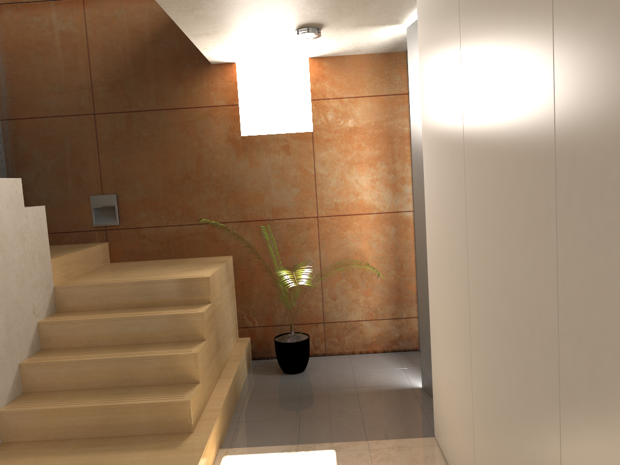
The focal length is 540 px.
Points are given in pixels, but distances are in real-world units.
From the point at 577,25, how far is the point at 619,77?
0.21 metres

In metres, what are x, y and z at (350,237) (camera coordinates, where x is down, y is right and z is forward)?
(0.04, 0.34, 4.56)

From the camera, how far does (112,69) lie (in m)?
4.44

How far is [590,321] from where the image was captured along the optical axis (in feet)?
3.91

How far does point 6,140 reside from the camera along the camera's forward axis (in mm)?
4502

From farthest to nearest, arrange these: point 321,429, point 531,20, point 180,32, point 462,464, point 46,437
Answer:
point 180,32, point 321,429, point 46,437, point 462,464, point 531,20

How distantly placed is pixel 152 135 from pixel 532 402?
3.76 metres

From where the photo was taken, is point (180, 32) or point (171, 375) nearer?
point (171, 375)

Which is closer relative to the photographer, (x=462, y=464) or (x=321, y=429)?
(x=462, y=464)

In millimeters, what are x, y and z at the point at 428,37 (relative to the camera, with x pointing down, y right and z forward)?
(-939, 574, 2590)

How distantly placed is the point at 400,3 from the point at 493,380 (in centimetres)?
226

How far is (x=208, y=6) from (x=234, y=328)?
2.52m

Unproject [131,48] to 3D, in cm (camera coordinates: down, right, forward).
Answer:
(-151, -147, 442)

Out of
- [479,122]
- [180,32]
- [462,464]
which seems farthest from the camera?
[180,32]

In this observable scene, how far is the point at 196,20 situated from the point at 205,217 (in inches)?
68.8

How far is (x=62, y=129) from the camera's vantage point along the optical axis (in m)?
4.49

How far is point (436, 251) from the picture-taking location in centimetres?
270

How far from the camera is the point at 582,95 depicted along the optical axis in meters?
1.17

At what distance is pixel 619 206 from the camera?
41.5 inches

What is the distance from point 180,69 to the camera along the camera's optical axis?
4431 mm

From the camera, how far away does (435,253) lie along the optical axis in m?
2.75

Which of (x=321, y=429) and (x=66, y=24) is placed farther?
(x=66, y=24)

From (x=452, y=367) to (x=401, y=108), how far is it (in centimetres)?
255
